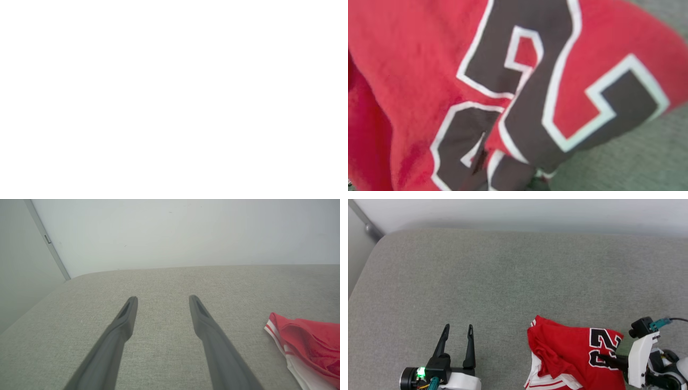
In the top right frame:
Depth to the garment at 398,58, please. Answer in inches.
4.5 inches
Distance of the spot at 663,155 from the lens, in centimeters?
8.6 centimeters
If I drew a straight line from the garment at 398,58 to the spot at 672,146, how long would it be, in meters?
0.118 meters
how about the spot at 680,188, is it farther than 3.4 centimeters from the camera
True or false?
True
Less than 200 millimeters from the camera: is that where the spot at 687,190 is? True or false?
True
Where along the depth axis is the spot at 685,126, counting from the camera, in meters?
0.083 meters
